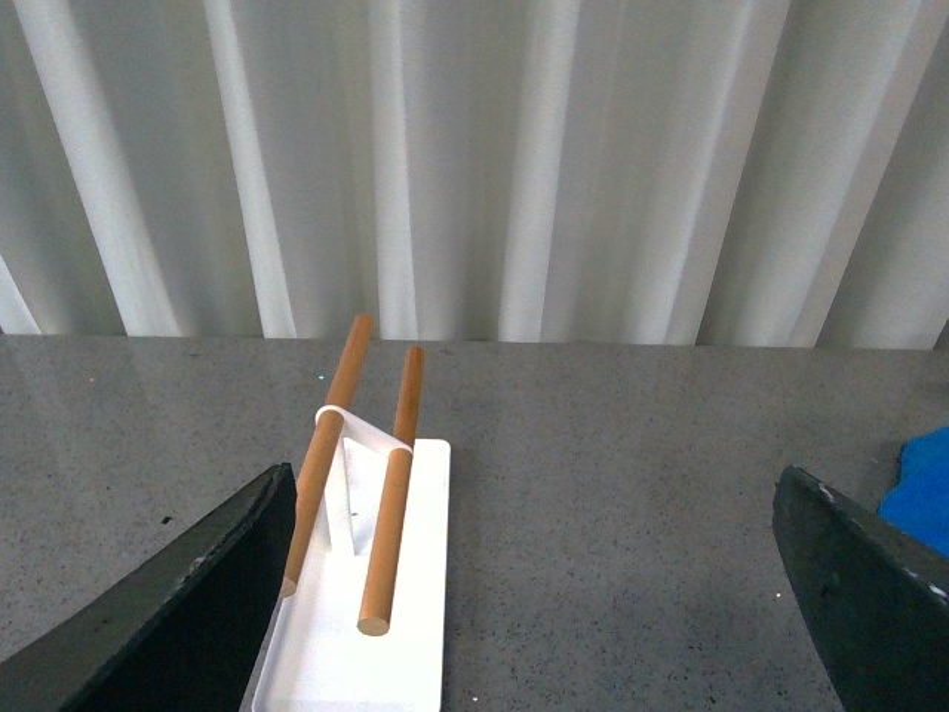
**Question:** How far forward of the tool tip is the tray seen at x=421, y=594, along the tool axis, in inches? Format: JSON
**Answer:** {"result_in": 7.5}

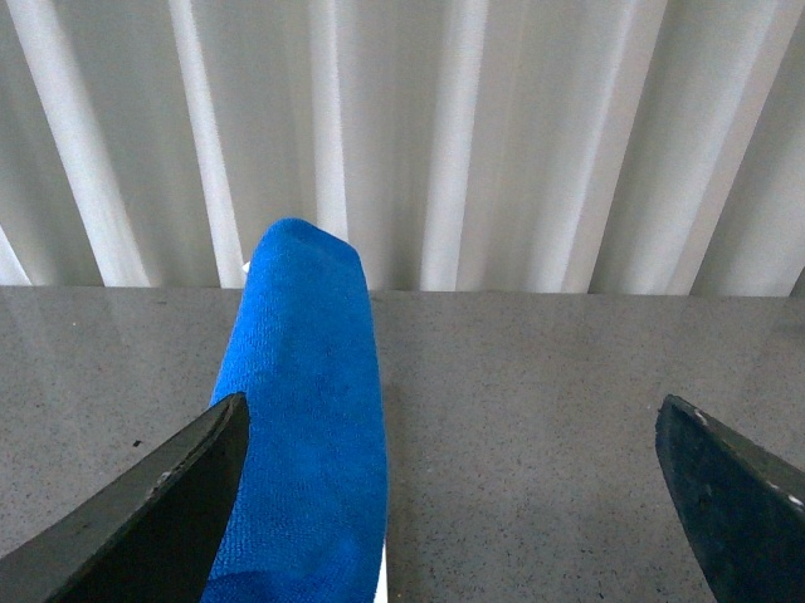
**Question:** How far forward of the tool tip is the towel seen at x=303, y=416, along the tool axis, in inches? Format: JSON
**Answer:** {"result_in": 4.5}

